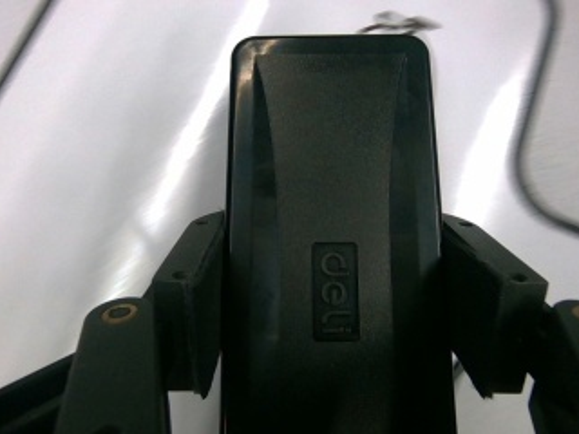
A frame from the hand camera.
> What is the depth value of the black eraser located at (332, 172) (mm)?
83
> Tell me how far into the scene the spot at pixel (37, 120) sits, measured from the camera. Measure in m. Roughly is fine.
0.13
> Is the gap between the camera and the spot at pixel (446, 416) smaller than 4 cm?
No.
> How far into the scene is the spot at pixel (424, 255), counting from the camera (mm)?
79
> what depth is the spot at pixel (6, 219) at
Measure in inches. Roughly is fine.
5
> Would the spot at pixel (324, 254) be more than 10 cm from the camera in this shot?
No.
